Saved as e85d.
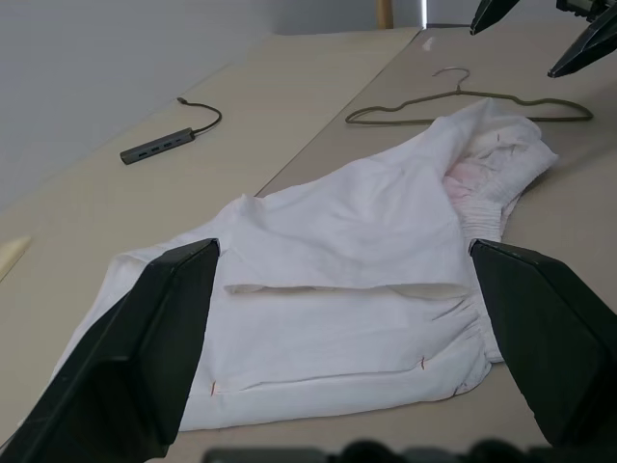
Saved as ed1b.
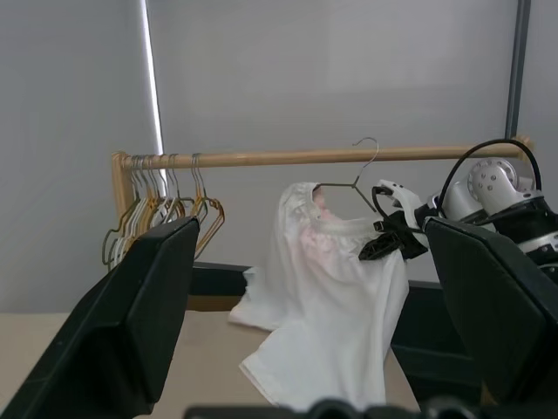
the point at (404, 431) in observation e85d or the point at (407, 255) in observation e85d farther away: the point at (407, 255) in observation e85d
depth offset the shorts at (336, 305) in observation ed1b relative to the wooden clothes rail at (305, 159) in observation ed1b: -0.107 m
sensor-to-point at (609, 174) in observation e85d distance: 0.337 m
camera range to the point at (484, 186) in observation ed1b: 0.383 m
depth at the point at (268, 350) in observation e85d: 0.284 m
